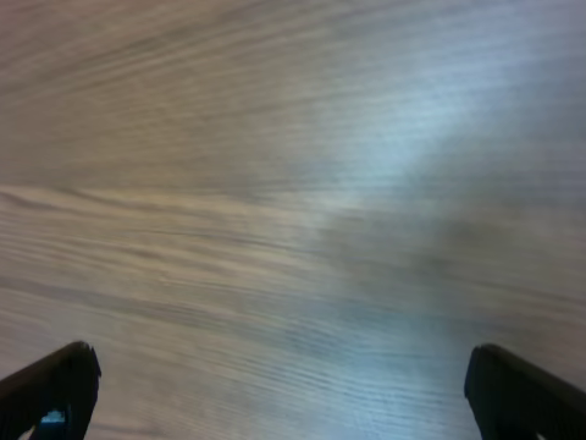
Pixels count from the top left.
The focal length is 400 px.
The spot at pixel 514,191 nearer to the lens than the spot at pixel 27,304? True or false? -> True.
